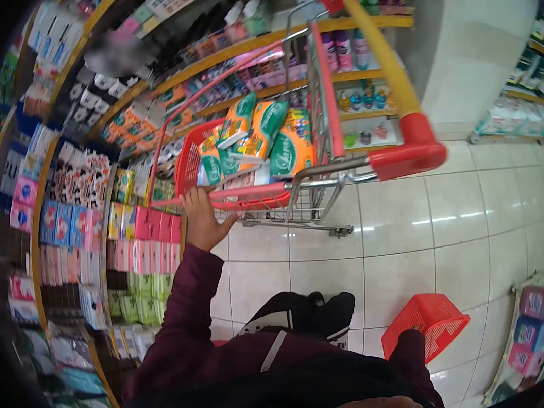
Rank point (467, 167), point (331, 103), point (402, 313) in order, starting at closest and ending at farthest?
point (331, 103) → point (402, 313) → point (467, 167)

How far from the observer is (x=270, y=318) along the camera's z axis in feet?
1.958

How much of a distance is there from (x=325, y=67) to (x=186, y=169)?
57.0 cm

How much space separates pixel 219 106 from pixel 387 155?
849 millimetres

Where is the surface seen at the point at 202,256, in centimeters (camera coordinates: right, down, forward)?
(-13.0, 9.7, 36.6)

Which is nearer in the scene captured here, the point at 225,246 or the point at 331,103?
the point at 331,103

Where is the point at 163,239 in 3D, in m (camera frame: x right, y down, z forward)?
(-0.724, 0.234, 1.236)

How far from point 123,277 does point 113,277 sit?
0.118m

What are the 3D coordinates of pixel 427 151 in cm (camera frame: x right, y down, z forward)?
(13.6, -4.7, 14.3)

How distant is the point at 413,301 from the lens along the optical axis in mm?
634

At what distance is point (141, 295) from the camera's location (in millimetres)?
1077

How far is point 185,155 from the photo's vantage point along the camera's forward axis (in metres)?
0.663

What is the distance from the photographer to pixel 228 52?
1.678ft

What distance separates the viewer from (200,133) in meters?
0.697

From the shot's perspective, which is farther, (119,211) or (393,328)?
(119,211)

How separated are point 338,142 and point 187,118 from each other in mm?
873

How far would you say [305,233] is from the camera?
3.882 feet

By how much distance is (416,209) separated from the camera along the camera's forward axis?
93.8cm

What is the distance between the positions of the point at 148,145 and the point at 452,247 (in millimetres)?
1809

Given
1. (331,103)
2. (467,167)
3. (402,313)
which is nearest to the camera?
(331,103)

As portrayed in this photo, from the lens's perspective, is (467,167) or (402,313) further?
(467,167)

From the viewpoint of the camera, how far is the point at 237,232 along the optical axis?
1.319m

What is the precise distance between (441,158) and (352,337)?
113.0 centimetres
